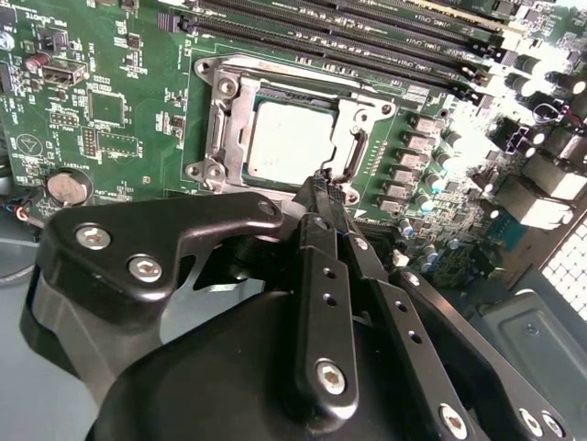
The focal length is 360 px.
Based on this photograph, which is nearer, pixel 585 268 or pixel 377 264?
pixel 377 264

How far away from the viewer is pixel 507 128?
19.8cm

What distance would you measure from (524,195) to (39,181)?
0.897 ft

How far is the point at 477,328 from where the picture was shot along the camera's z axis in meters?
0.223

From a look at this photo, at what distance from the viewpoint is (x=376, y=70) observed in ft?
0.579

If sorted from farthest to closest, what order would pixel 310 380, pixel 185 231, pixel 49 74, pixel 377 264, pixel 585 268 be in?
pixel 585 268 → pixel 49 74 → pixel 377 264 → pixel 185 231 → pixel 310 380

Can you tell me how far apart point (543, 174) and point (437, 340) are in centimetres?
15.6

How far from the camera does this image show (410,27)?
0.166 m

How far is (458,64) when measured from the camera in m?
0.176

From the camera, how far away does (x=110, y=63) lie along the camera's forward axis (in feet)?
0.554

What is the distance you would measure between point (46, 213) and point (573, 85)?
29.6 cm

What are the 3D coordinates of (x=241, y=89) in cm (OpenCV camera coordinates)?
(-2.4, -6.1, 17.2)

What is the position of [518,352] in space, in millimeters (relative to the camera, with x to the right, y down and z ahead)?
(124, 73, 196)

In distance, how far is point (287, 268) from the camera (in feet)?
0.349

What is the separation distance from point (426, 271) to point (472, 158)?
0.089 metres

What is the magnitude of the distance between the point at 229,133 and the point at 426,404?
0.153m

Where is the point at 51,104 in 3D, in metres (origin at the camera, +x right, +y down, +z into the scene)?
(-0.119, -0.056, 0.177)

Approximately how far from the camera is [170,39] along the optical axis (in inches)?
6.47

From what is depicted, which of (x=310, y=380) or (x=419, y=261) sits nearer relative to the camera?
(x=310, y=380)

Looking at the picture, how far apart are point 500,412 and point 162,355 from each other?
73mm

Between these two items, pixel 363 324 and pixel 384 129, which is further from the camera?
pixel 384 129

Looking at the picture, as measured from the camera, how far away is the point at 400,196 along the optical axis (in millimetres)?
215

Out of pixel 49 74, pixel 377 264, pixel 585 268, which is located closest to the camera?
pixel 377 264
